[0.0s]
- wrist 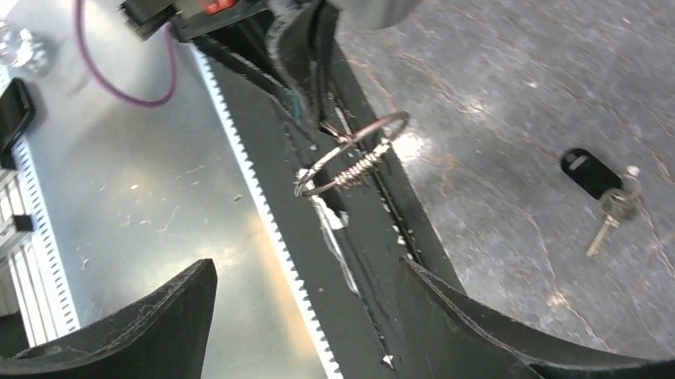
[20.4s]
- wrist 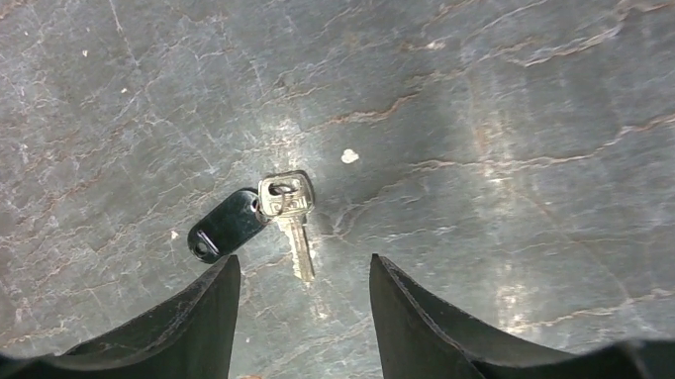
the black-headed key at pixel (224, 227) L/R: left
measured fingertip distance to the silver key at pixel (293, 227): 4.8cm
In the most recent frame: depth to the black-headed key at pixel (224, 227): 20.6cm
